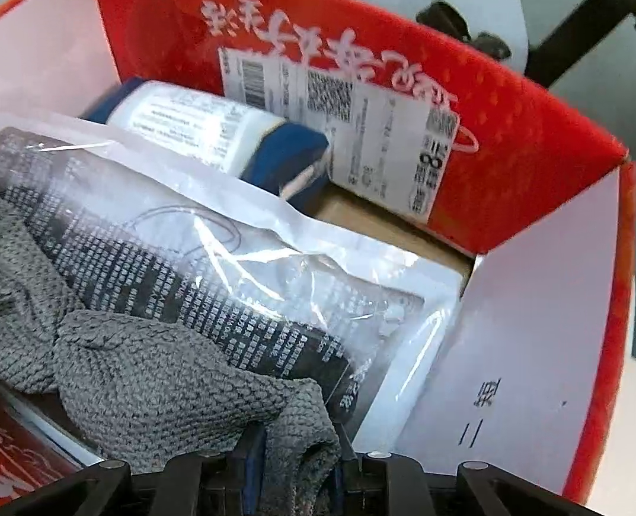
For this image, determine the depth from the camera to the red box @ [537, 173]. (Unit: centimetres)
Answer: 18.1 centimetres
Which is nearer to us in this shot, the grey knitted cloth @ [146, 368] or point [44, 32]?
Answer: the grey knitted cloth @ [146, 368]
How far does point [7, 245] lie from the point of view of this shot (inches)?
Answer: 6.0 inches
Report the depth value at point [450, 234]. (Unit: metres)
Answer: 0.239 metres
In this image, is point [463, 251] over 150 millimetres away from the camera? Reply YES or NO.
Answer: YES
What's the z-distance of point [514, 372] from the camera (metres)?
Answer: 0.140 metres
